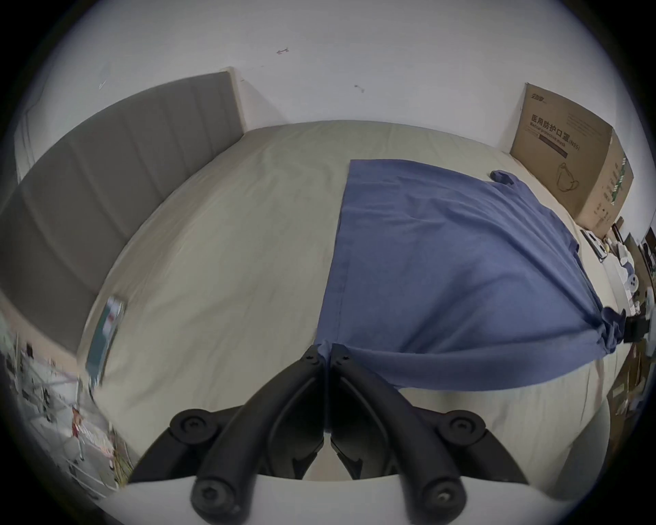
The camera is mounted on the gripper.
Prompt: Depth estimate for the spot at pixel <308, 139>, please. A rough figure will do.
Response: 553mm

Prompt: Is the spot at pixel <390, 293> nearer to the point the photo was taken from than the spot at pixel <302, 366>? Answer yes or no.
Response: no

Prompt: How far from the camera would you say the spot at pixel <194, 375> is? A rough figure will do.
Response: 151mm

Prompt: Estimate depth: the spot at pixel <266, 182>. A rough figure will do.
Response: 376mm

Prompt: I'd like the distance from the camera to the spot at pixel <290, 209>. A rough figure will do.
Response: 307mm

Prompt: Estimate how far the spot at pixel <390, 293> lies from the spot at pixel <290, 209> in the physical scene. A rough figure will do.
Response: 206mm

Prompt: Tell me the distance between the spot at pixel <194, 375> and the spot at pixel <308, 139>. A rough figure will do.
Response: 665mm

